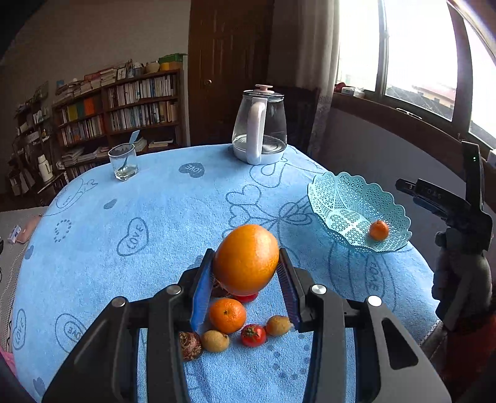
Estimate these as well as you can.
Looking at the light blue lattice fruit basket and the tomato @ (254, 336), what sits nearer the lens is the tomato.
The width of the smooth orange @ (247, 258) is 1.3 inches.
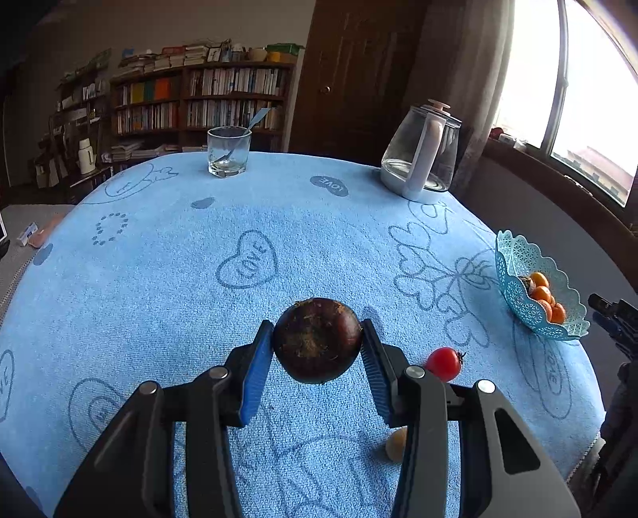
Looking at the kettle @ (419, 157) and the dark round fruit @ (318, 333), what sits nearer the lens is the dark round fruit.
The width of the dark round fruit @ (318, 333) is 1.6 inches.
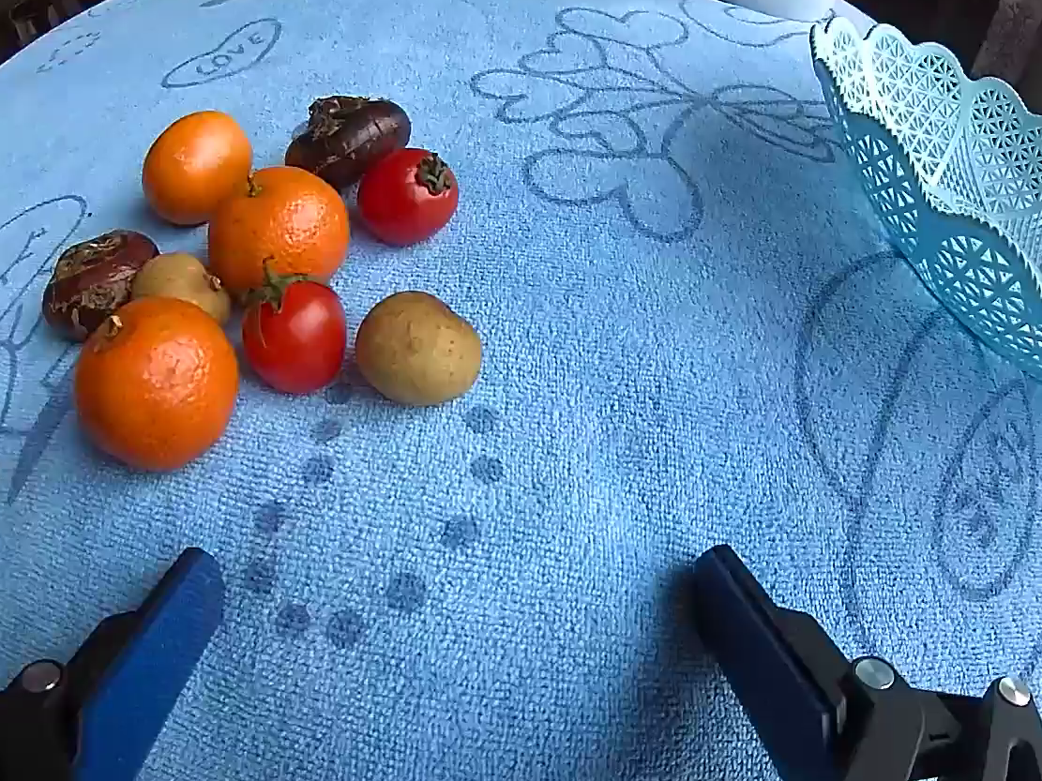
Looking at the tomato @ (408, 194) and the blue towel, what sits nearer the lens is the blue towel.
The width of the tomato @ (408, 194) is 1.1 inches.
